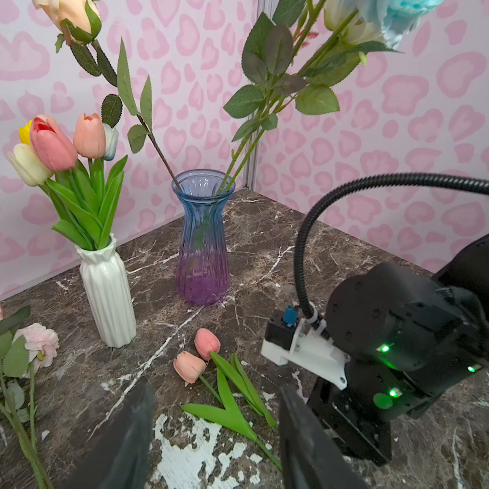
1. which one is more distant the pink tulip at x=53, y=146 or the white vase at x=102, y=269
That would be the white vase.
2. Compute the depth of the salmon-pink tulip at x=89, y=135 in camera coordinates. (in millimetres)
Roughly 291 mm from the viewpoint.
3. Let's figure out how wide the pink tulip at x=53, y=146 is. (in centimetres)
About 3.0 cm across.
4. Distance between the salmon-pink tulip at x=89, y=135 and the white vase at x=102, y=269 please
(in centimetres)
I'd say 16.0 cm.
